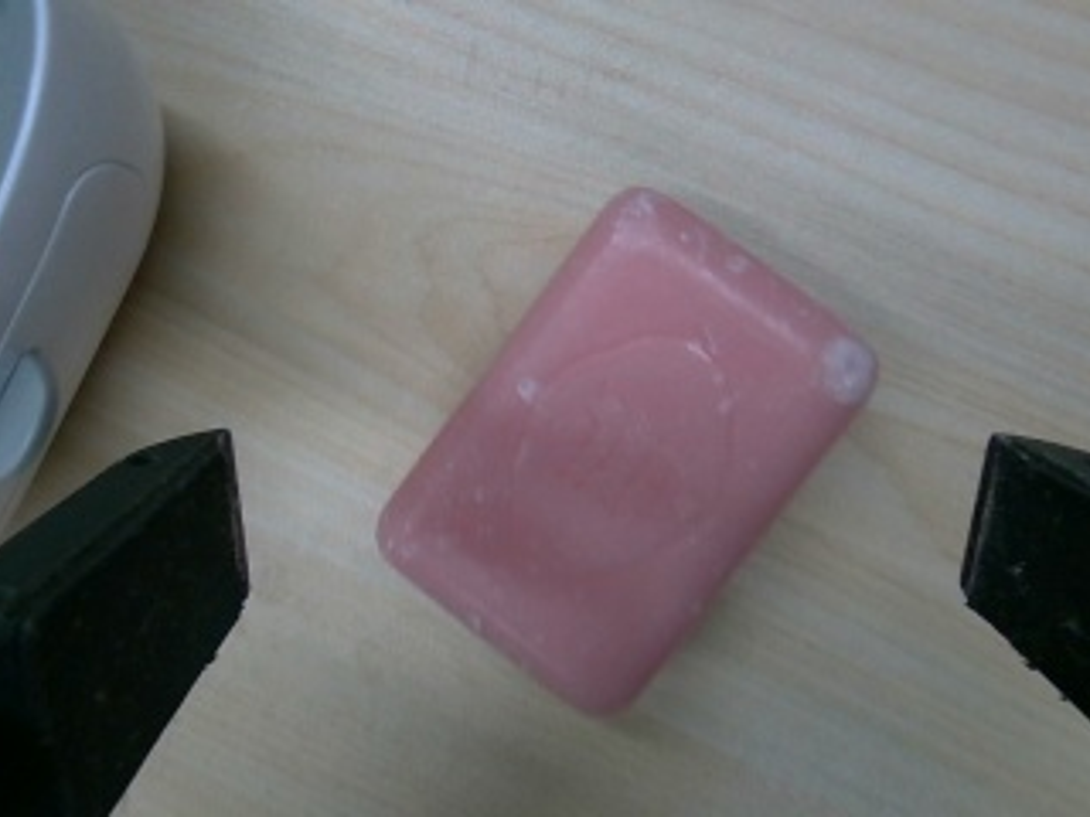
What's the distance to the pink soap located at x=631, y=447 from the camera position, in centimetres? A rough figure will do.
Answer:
12 centimetres
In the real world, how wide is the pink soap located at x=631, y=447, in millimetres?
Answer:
51 millimetres
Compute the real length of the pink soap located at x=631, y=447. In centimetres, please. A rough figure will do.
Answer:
8 centimetres
